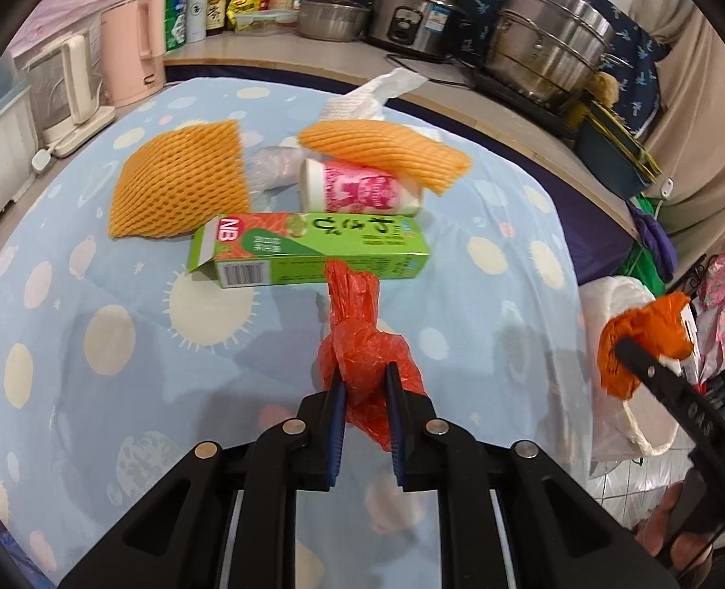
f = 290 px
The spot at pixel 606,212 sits 40 centimetres from the camera.
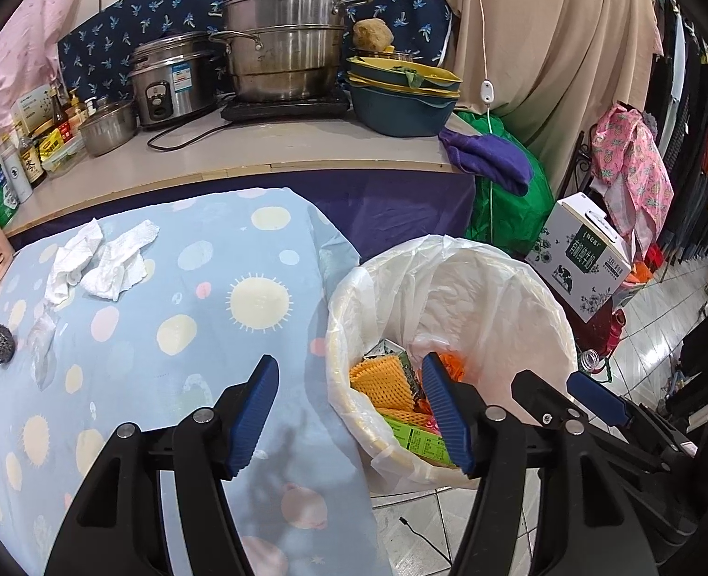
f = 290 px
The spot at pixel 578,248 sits 56 centimetres from the camera.
